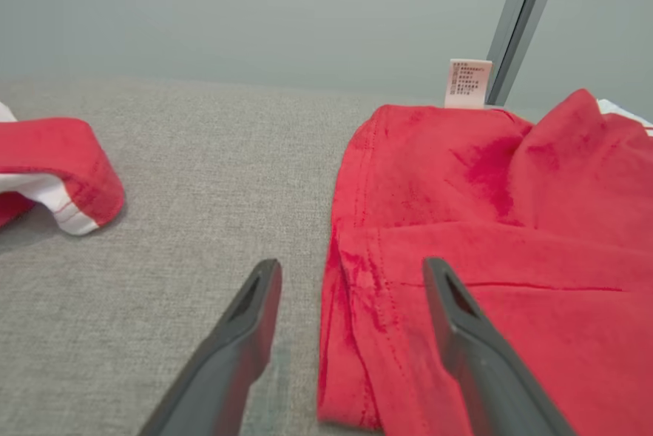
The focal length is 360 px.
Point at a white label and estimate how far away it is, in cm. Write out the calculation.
Location: (468, 77)
Edge pixels: (447, 81), (487, 87)
Span in pixels = √((487 − 447)² + (87 − 81)²) = 40 px
Physical span ≈ 2.6 cm
Depth = focal length × physical span / span in pixels = 360 × 2.6 / 40 = 23.4 cm
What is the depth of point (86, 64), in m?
0.528
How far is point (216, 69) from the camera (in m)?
0.555
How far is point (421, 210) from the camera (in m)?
0.179
